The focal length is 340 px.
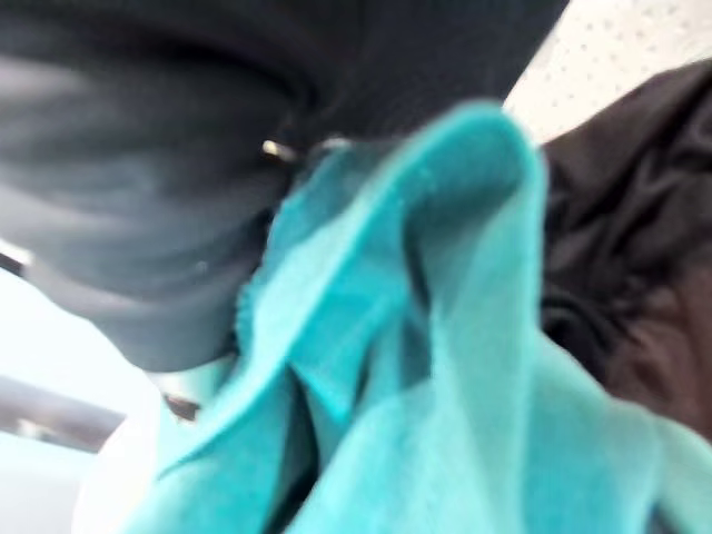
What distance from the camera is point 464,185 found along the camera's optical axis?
63 mm

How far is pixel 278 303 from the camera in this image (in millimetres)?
61

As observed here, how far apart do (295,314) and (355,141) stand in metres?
0.037

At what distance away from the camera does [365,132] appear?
7.3cm

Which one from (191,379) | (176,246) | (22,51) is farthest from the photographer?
(191,379)

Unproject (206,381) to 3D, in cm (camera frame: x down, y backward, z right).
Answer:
(2.2, -7.5, -3.1)

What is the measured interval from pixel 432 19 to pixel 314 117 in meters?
0.028

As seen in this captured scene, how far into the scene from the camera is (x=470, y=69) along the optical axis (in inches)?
3.01

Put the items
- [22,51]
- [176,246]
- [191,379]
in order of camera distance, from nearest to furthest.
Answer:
1. [22,51]
2. [176,246]
3. [191,379]

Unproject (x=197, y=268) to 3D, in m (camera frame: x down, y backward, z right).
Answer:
(-0.002, -0.060, -0.027)

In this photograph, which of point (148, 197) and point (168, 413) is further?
point (168, 413)

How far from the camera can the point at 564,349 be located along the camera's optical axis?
116mm

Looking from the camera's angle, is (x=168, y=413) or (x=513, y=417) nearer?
(x=513, y=417)

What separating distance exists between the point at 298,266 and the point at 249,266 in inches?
0.43

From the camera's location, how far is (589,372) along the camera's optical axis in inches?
4.40

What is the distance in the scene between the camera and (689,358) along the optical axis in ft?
0.317

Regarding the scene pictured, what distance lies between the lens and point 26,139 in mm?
38

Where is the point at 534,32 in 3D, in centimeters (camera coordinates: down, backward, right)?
(-6.1, -8.2, 4.6)

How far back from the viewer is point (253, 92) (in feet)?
0.152

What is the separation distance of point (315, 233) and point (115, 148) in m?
0.032

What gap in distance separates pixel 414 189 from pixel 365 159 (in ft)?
0.035
